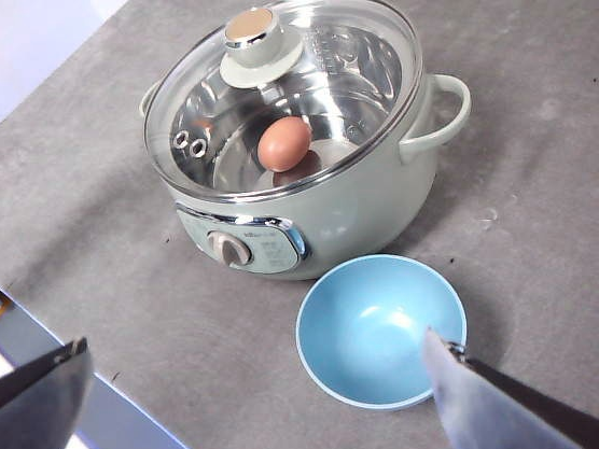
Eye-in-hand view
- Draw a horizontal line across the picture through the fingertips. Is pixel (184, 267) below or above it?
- Pixel (184, 267) appears above the fingertips in the picture.
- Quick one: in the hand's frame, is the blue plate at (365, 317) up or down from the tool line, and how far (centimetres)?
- The gripper should go 12.0cm down.
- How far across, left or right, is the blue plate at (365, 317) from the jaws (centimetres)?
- That's 8.6cm to the right.
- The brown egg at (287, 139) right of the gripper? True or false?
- True.
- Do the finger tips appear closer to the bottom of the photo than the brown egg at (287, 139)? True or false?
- True.
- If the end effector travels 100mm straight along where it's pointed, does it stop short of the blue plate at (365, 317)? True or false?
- True.
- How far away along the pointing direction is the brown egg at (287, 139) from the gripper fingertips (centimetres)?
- 33.4cm or so.
